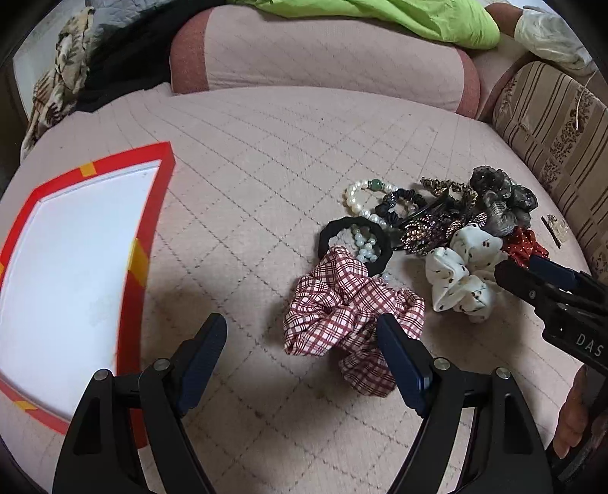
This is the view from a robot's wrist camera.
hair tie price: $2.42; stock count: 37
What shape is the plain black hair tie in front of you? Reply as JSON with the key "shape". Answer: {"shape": "ring"}
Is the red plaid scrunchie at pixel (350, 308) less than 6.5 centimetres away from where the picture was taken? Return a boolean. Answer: false
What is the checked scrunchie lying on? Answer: The checked scrunchie is lying on a light, quilted surface with a diamond pattern.
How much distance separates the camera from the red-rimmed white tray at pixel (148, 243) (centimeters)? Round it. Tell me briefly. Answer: Estimated at 15 centimetres.
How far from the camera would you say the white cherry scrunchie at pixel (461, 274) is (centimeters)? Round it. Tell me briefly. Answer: Looks like 13 centimetres.
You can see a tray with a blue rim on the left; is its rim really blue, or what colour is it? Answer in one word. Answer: Red
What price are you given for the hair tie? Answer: The hair tie's price is given as $2.42.
